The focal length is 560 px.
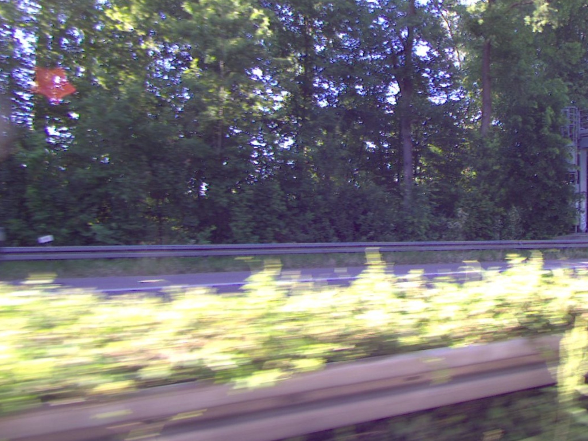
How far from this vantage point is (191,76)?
1824 centimetres

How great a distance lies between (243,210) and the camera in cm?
2000

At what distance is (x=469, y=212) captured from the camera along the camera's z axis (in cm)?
2443

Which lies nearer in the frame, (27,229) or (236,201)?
(27,229)

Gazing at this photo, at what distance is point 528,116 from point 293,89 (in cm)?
1143

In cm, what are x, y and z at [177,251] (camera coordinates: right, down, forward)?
(-326, 84, 1645)

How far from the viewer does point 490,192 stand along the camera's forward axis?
2548 cm

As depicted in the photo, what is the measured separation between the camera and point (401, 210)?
23836 mm

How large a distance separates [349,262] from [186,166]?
6.26 metres

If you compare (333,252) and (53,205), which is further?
(333,252)

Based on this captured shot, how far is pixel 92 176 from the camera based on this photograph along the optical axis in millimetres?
17358

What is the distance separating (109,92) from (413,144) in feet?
48.6

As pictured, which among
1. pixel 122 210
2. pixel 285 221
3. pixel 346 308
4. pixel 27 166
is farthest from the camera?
pixel 285 221

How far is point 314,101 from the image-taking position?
24.7 m

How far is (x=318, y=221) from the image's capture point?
21.5 metres

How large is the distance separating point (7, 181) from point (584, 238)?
2286 cm

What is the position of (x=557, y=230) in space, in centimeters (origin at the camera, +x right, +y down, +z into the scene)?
(1310, 47, 2707)

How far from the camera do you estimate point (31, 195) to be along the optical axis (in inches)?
387

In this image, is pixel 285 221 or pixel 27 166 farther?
pixel 285 221

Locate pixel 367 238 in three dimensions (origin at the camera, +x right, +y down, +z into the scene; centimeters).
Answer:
(303, 69, 2308)

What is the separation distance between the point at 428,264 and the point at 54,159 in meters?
11.9

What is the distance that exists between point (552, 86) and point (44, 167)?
24155 millimetres

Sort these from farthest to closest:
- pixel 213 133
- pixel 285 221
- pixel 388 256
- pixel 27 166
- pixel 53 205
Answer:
pixel 213 133 → pixel 285 221 → pixel 388 256 → pixel 53 205 → pixel 27 166
